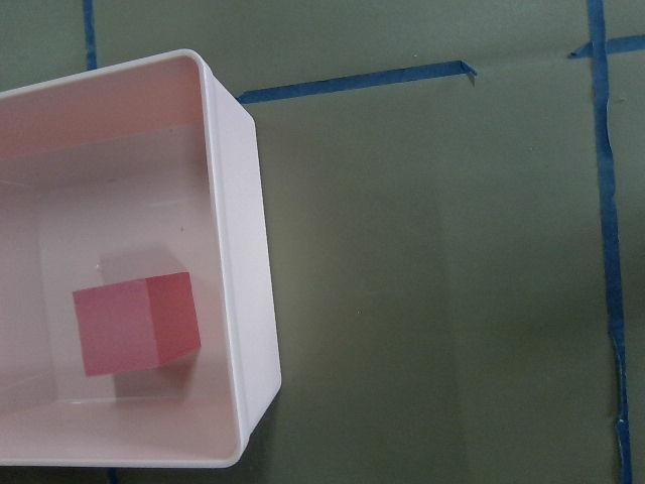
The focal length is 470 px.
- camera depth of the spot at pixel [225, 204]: 27.9 centimetres
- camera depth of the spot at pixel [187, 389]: 38.4 centimetres
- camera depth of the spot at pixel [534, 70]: 32.7 centimetres
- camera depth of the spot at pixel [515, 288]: 33.0 centimetres
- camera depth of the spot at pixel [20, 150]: 40.6 centimetres
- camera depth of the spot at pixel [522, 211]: 32.9 centimetres
